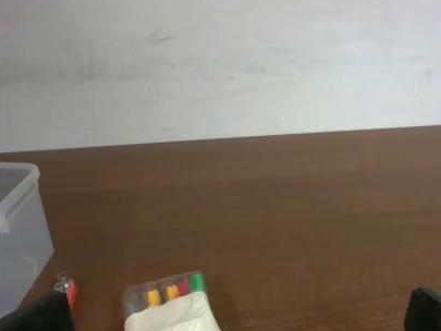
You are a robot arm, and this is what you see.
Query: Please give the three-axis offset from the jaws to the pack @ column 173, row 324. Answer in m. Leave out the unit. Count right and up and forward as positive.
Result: (-0.049, -0.130, 0.112)
